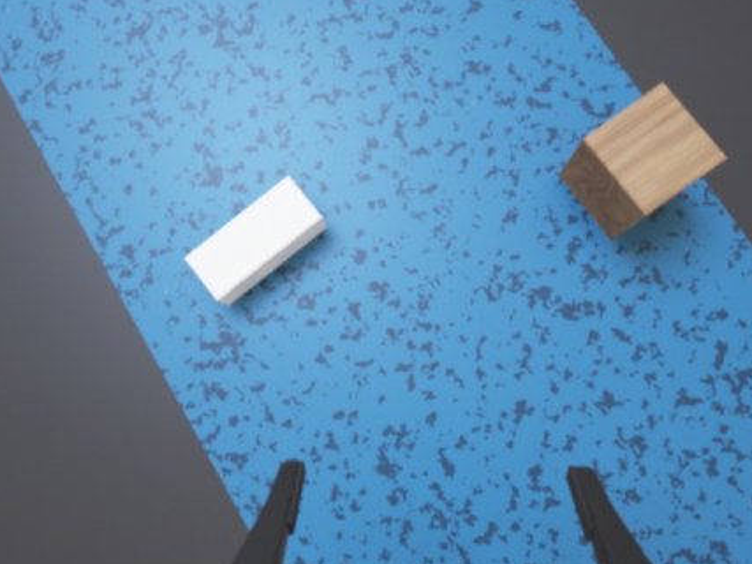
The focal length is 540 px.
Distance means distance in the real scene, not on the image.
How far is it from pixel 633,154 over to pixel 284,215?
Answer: 139 mm
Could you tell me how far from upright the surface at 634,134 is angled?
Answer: 90 deg
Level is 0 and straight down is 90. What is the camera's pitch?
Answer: 79 deg
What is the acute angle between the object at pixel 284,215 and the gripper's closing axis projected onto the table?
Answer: 39 deg
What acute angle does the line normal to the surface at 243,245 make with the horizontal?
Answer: 90 deg
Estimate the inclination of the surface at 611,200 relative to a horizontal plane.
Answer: 90 deg
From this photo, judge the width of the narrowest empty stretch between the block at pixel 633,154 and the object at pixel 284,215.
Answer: 105 mm
